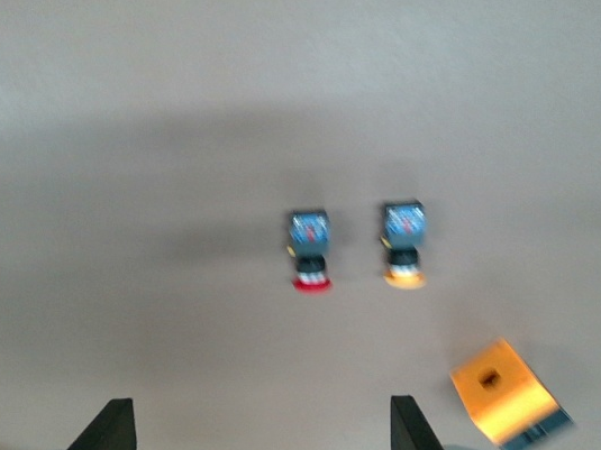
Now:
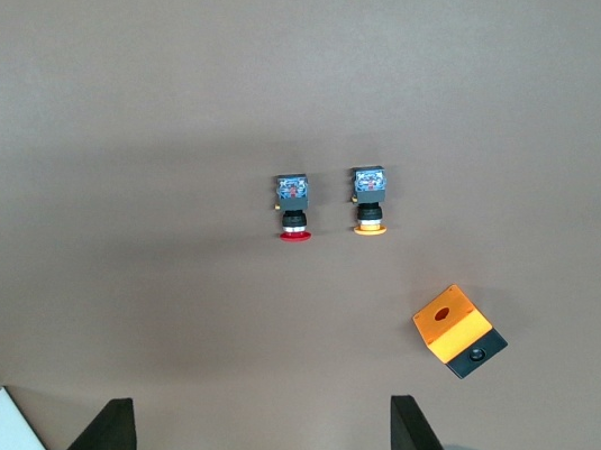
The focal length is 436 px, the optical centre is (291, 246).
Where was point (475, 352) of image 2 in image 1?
[533, 432]
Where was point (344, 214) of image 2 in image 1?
[372, 256]
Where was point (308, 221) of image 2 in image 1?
[328, 267]
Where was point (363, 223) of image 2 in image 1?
[395, 271]
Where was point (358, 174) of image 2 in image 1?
[391, 212]
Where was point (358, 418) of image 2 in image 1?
out of view
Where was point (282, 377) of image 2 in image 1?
[294, 438]
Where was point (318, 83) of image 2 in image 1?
[343, 99]
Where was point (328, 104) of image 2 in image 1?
[355, 125]
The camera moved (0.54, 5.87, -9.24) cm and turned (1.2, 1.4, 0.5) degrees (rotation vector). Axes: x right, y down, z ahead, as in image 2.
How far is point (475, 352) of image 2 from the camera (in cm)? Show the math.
In image 1: (533, 432)
Lens distortion: small
Without the rotation = (533, 432) rotated by (-1.2, -1.4, -0.5) degrees = (523, 438)
Shift in y = 438 − 352 = 86 px
Pixels from centre = 438 − 246 = 192 px
Depth = (focal length × move down − pixels from centre × move ahead) / shift = (436 × 5.87 − 192 × (-9.24)) / 86 = (2559.32 − (-1774.08)) / 86 = 4333.4 / 86 = 50.4 cm
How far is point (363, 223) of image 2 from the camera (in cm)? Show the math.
In image 1: (395, 271)
Lens distortion: small
Without the rotation = (395, 271) rotated by (-1.2, -1.4, -0.5) degrees = (384, 279)
Shift in y = 279 − 223 = 56 px
Pixels from centre = 279 − 246 = 33 px
Depth = (focal length × move down − pixels from centre × move ahead) / shift = (436 × 5.87 − 33 × (-9.24)) / 56 = (2559.32 − (-304.92)) / 56 = 2864.24 / 56 = 51.1 cm
